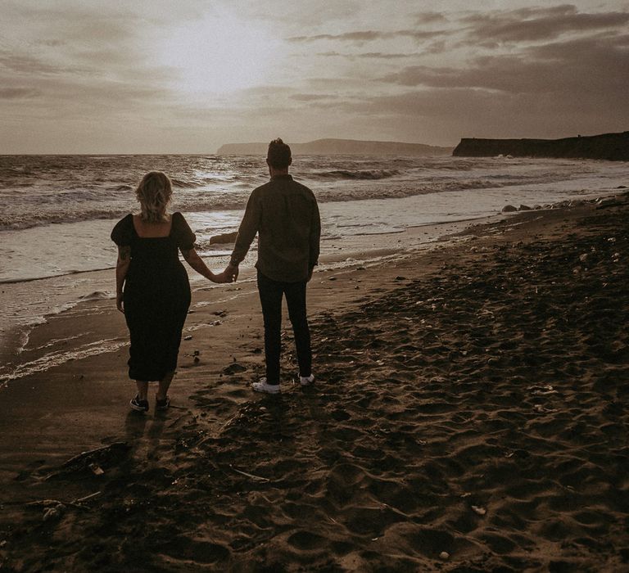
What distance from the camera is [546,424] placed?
379 centimetres

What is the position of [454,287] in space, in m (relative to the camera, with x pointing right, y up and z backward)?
(1.95, -0.02, -7.43)

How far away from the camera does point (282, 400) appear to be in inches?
175

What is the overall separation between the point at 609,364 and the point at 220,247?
883 centimetres

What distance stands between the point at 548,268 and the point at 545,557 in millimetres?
5932

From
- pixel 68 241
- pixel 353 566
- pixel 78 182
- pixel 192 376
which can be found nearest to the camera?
pixel 353 566

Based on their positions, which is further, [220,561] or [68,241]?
[68,241]

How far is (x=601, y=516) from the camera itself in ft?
9.39

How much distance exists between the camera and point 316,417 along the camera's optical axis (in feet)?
13.6

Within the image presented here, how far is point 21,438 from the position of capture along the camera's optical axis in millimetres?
3926

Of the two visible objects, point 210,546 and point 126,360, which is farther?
point 126,360

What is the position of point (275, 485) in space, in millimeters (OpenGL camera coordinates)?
(-241, -1237, -3297)

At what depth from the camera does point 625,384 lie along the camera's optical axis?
4.21 m

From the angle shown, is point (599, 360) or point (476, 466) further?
point (599, 360)

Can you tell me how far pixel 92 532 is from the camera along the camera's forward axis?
288 cm

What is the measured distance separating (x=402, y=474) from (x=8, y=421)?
3.08 meters

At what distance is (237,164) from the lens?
174ft

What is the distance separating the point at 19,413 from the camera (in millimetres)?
4316

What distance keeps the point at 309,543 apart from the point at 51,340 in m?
4.50

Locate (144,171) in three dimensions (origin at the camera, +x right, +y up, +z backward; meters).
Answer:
(-11.44, 7.75, -35.78)

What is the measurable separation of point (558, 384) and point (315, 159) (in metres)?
62.4

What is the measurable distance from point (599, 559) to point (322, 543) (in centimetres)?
135

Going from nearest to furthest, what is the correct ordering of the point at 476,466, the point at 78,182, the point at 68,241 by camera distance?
the point at 476,466 → the point at 68,241 → the point at 78,182
